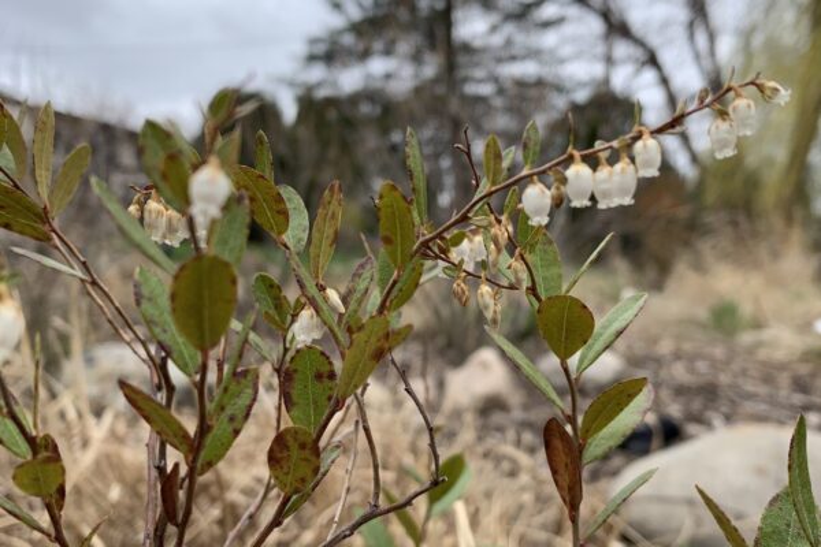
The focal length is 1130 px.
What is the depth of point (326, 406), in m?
0.201
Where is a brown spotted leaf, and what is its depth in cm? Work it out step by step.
Position in the image: (308, 386)
Edges: (305, 428), (312, 346)
Apparent size = √((312 − 305)² + (428 − 346)²) = 82 px
Physical size ≈ 1.5 cm
Distance = focal length × physical size ÷ apparent size = 1130 × 1.5 ÷ 82 = 20.7 cm
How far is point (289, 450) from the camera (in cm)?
18.8
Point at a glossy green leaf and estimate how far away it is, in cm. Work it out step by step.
Position in the image: (163, 320)
Edges: (137, 270), (192, 375)
Apparent size = √((192 − 137)² + (375 − 270)²) = 119 px
Physical size ≈ 1.9 cm
Distance = focal length × physical size ÷ apparent size = 1130 × 1.9 ÷ 119 = 18.0 cm
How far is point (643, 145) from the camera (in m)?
0.215
